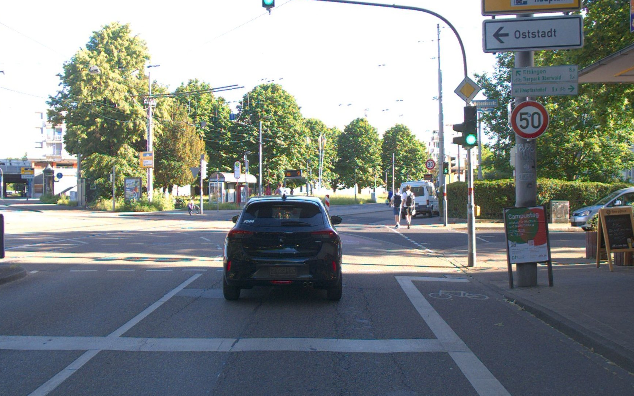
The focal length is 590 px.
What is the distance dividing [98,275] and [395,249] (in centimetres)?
817

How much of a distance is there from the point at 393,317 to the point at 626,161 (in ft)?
99.3

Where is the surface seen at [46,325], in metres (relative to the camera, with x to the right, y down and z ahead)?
(-3.06, 1.37, 6.67)

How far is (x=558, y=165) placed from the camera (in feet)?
119

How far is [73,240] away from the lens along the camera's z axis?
18094 millimetres

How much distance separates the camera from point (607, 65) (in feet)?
30.1

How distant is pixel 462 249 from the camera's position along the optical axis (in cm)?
1627

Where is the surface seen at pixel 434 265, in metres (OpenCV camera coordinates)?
(2.53, 1.38, 12.74)

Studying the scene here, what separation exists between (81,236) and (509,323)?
16346mm

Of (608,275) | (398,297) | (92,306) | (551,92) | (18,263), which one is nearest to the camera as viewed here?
(92,306)

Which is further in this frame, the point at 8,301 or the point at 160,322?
the point at 8,301

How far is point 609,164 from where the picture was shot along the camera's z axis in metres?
31.7

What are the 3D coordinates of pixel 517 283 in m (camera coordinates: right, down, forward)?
(3.33, 1.36, 9.82)

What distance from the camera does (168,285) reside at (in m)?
9.48

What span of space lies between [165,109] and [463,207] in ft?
104

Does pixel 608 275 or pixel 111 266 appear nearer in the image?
pixel 608 275

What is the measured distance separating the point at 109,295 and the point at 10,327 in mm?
2070

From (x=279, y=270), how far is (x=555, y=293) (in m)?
4.12

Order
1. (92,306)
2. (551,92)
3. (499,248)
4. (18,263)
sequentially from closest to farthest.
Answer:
(92,306) → (551,92) → (18,263) → (499,248)

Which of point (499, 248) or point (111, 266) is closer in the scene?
point (111, 266)

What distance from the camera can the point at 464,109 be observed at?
41.1 feet

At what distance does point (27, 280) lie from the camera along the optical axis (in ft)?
32.8

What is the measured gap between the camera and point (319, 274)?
7.79 m
